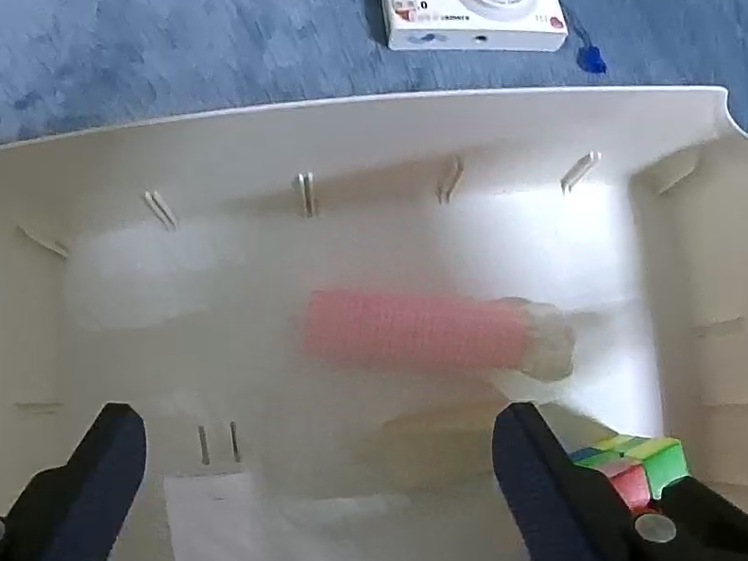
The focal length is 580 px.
Query: Would tapping the white paper slip at (218, 552) from the left move it closer to the middle of the image?
Result: Yes.
Query: With y measured upward from the image's bottom edge, which of the white paper slip at (218, 552) or the pink hair roller at (412, 339) comes first when sorting by y ascending?
Result: The white paper slip.
Query: Pick the item nearer the photo's left edge: the pink hair roller at (412, 339) or the white paper slip at (218, 552)?
Result: The white paper slip.
